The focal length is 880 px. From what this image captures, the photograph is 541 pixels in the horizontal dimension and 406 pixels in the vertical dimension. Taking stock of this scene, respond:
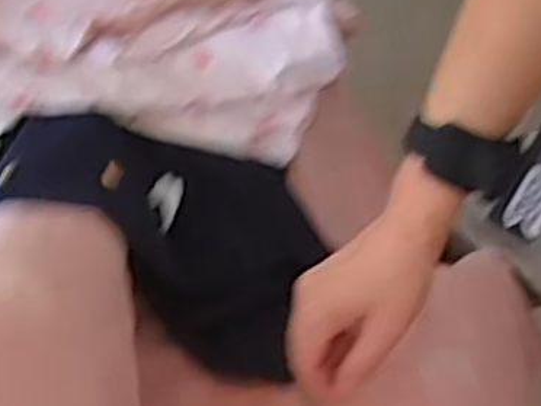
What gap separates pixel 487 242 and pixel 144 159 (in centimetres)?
30.3

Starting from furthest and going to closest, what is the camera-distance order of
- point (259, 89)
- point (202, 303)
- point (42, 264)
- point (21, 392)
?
1. point (259, 89)
2. point (202, 303)
3. point (42, 264)
4. point (21, 392)

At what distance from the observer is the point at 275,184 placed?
0.745 m

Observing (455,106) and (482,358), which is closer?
(455,106)

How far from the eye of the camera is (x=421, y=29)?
1478 millimetres

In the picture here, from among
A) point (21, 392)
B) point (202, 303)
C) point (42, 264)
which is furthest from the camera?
point (202, 303)

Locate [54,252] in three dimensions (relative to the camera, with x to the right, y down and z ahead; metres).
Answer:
(-0.139, 0.032, 0.559)

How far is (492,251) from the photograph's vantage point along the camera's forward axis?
30.52 inches

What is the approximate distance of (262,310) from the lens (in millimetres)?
691

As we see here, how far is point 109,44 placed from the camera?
74.0 cm

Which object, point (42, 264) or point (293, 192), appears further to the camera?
point (293, 192)

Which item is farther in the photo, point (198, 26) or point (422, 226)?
point (198, 26)

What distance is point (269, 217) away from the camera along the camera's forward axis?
73.3 cm

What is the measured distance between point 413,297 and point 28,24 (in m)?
0.414

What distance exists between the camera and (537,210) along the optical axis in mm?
528

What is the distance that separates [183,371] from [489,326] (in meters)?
0.251

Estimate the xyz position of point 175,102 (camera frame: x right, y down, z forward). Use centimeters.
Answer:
(-8.0, -8.5, 73.6)

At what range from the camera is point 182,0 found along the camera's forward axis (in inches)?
30.67

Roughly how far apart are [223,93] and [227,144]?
0.044 metres

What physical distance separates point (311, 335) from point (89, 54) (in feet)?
1.085

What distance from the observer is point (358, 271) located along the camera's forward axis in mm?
529

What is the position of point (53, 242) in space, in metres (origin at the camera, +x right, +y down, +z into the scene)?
(-0.141, 0.026, 0.564)

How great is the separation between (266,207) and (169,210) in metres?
0.098
